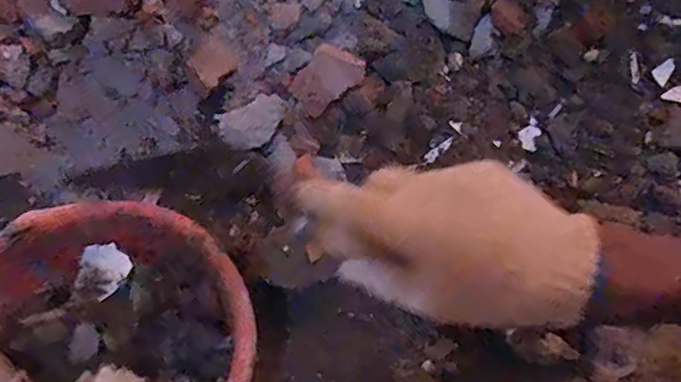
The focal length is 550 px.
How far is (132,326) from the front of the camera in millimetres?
407

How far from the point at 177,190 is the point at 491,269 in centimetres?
41.9

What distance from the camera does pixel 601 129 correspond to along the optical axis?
0.594m

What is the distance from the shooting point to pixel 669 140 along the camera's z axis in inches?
23.14

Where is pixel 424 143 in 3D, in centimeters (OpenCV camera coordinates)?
(8.9, -5.0, 58.2)

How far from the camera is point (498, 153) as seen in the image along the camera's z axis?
22.91 inches

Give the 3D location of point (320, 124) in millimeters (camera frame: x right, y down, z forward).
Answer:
(-21, -73, 602)

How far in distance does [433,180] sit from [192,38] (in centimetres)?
34.9

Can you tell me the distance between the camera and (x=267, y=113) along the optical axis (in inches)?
22.78

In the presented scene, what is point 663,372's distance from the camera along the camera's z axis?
52.7 cm

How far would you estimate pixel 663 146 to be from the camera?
0.588 m

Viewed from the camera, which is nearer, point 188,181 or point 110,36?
point 110,36

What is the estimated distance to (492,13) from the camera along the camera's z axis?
599 mm

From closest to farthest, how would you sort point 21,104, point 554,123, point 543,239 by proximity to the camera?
1. point 543,239
2. point 21,104
3. point 554,123

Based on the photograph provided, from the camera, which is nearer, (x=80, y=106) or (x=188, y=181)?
(x=80, y=106)

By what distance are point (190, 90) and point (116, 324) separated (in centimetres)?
27.5

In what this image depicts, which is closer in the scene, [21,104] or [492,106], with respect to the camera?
[21,104]

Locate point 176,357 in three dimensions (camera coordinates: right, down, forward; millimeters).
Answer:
(-123, 125, 417)

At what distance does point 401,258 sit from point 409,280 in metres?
0.015

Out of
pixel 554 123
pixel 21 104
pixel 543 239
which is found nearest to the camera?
pixel 543 239

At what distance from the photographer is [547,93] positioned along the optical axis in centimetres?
60.4

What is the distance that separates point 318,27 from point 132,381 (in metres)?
0.406

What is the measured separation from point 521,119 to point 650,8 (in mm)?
196
